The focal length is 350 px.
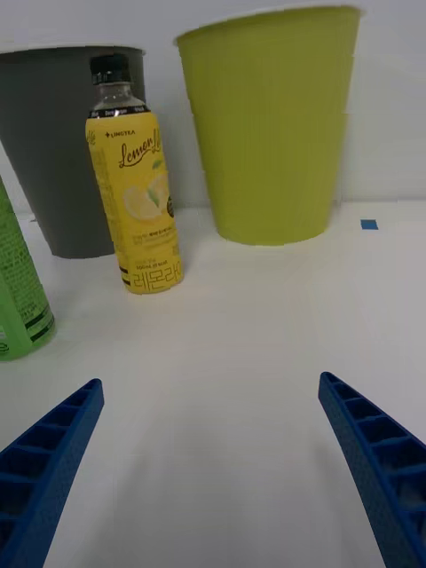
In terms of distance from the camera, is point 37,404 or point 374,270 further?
point 374,270

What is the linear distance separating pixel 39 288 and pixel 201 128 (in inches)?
9.86

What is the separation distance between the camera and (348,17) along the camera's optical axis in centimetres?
31.9

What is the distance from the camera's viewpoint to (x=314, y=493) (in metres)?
0.162

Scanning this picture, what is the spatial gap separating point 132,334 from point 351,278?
21.1cm

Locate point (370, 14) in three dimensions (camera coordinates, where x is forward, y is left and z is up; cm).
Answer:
(42.7, -19.6, 33.4)

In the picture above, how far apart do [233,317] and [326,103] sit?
0.241 meters

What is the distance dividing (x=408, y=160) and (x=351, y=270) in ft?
0.874

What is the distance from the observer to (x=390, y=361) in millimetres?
232

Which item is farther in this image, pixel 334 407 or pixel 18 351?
pixel 18 351

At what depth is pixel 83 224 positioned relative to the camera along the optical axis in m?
0.428

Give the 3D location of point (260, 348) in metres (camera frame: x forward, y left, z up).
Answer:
(0.259, -0.036, -0.047)

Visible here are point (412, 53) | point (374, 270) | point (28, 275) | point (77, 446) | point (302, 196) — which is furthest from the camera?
point (412, 53)

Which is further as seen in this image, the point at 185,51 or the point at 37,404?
the point at 185,51

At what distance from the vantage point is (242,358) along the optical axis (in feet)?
0.821

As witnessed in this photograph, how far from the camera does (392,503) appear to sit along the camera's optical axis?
0.085 metres

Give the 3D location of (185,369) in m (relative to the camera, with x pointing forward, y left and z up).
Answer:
(0.247, 0.018, -0.060)

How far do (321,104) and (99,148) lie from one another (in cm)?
22.5

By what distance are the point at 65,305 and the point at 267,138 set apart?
26.9 centimetres

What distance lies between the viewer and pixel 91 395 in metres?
0.133

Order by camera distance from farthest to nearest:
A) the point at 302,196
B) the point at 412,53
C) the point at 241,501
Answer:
the point at 412,53 > the point at 302,196 > the point at 241,501

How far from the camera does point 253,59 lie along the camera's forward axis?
12.58 inches

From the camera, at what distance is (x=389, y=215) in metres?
0.476
